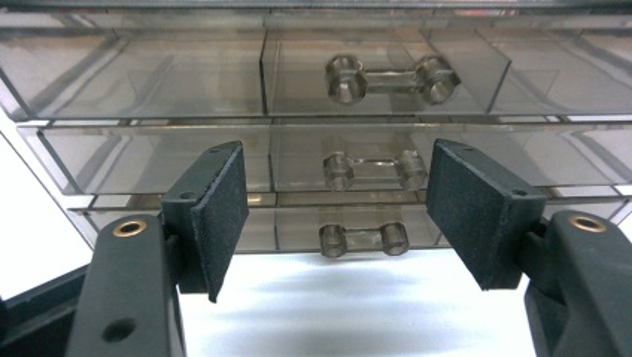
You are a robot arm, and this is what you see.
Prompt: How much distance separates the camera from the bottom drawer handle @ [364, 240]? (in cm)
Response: It's 13.2 centimeters away.

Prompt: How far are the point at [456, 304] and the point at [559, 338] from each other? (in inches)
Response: Around 2.8 inches, point to point.

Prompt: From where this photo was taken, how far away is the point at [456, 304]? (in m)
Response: The camera is 0.131 meters from the point at [456, 304].

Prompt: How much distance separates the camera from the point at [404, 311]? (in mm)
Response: 128 millimeters from the camera.

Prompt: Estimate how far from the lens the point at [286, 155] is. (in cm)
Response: Looks like 9.9 centimeters.

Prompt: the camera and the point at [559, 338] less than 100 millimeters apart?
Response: Yes.

